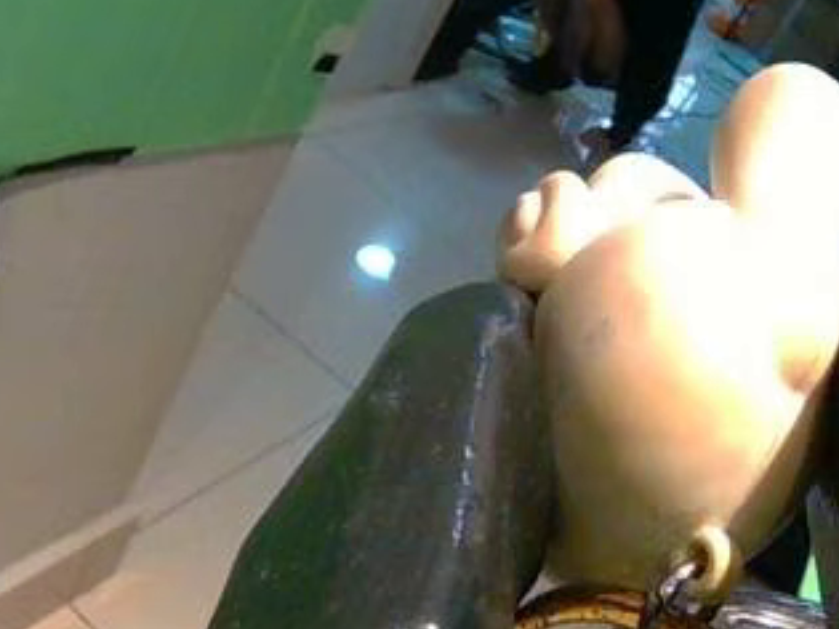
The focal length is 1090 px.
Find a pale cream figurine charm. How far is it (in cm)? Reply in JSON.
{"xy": [693, 307], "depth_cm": 8.1}
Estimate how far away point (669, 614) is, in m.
0.08
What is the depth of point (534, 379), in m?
0.08
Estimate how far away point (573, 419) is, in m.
0.08
